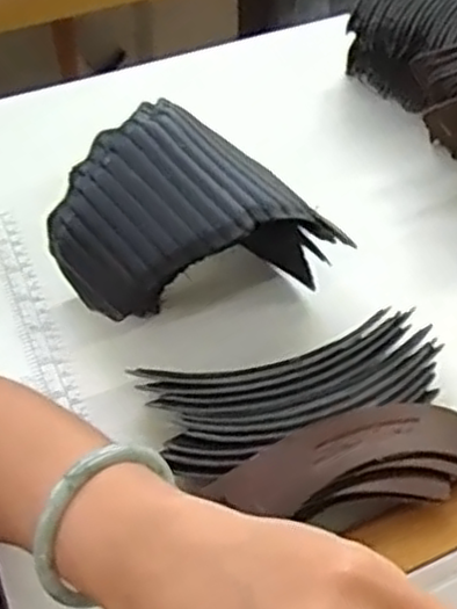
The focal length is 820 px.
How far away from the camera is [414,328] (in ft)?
1.507

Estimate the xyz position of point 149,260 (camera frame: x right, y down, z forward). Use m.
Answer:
(-0.041, -0.023, 0.427)

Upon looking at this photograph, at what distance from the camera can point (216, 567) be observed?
21.9 cm

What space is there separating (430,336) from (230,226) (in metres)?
0.129

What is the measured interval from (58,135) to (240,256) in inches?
6.78

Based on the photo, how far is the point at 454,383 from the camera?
0.449 metres

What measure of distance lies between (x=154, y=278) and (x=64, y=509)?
0.179m

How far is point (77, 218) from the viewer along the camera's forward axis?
45.0cm

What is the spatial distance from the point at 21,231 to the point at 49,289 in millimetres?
51

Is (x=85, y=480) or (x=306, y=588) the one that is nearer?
(x=306, y=588)

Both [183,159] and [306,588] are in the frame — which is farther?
[183,159]

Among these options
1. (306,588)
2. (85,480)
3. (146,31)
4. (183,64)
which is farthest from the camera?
(146,31)

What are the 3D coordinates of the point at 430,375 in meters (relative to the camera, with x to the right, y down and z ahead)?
(0.110, 0.038, 0.441)

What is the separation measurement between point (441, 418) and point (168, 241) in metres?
0.169

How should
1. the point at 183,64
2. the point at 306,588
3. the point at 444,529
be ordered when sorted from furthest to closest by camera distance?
the point at 183,64 → the point at 444,529 → the point at 306,588

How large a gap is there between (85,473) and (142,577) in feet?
0.187

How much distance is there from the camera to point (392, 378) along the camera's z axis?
1.448ft

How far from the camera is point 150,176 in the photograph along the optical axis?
0.439 m

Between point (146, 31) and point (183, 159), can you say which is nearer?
point (183, 159)

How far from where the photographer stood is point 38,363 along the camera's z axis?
1.571 ft

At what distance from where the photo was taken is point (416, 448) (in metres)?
0.410

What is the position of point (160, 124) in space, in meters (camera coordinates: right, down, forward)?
(-0.037, -0.098, 0.454)

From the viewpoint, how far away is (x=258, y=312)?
502mm
